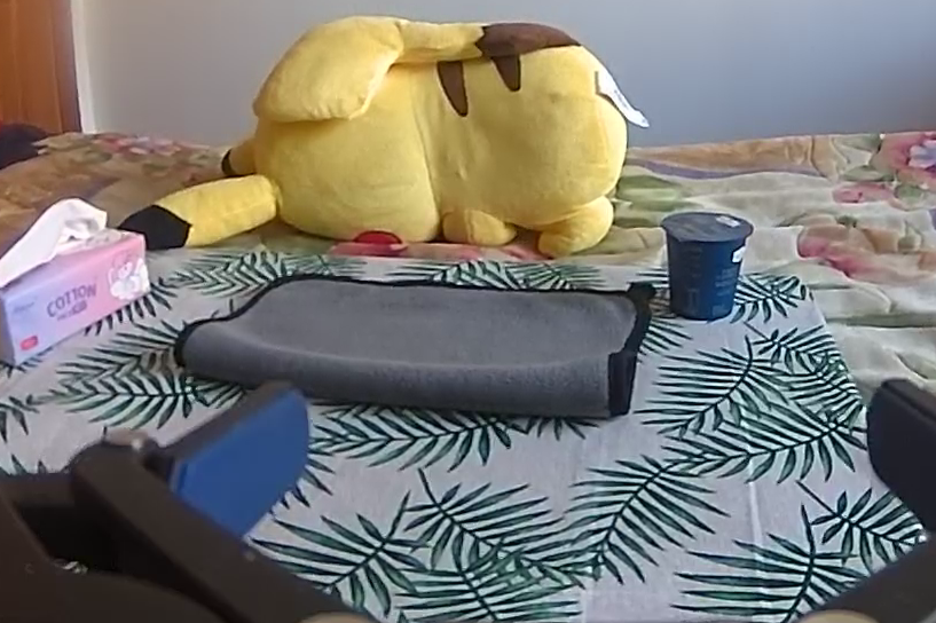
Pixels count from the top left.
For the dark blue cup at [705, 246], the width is 0.052 meters.
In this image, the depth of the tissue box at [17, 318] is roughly 0.485 meters.
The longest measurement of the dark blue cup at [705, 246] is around 0.080 meters.
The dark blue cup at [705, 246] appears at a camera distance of 0.603 meters.
